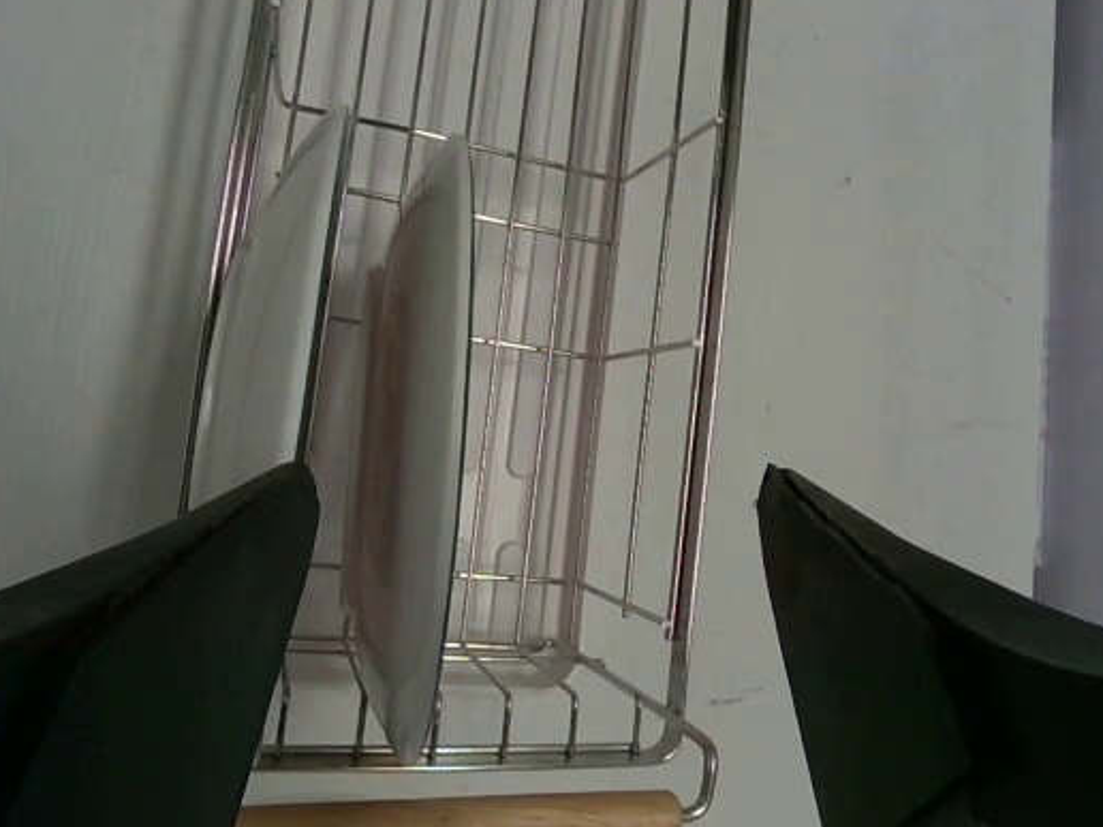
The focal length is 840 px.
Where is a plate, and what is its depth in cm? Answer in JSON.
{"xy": [402, 509], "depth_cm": 19.7}
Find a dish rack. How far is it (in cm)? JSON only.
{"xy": [554, 18], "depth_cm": 44.6}
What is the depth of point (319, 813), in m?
0.217
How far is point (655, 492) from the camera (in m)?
0.460
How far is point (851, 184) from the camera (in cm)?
51.5
